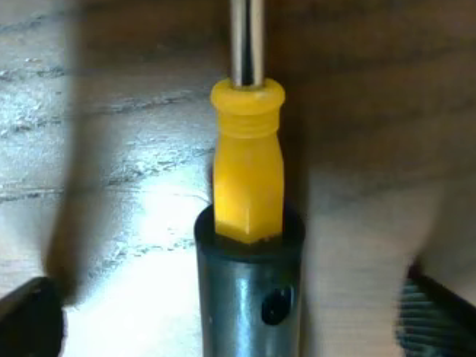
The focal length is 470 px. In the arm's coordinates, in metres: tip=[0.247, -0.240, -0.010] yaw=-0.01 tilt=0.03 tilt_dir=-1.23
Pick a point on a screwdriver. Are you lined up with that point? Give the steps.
Screwdriver: at (248, 226)
Spot straight below the gripper: (221, 315)
Gap right in the picture ≈ 0.004 m
Gap up in the picture ≈ 0.030 m
Picture right, in the arm's axes = (cos(yaw), sin(yaw)) = (cos(-0.01), sin(-0.01)) = (1.000, -0.010)
Picture up, in the arm's axes = (-sin(yaw), cos(yaw)) = (0.010, 1.000)
Move = gap right · picture right + gap up · picture up = 0.004 · (1.000, -0.010) + 0.030 · (0.010, 1.000) = (0.004, 0.030) m
Goal = tip + move = (0.247, -0.240) + (0.004, 0.030) = (0.251, -0.210) m
Length of the move = √(0.004² + 0.030²) = 0.030 m
Lined up (within 0.02 m)? 0.030 ≥ 0.02, so no
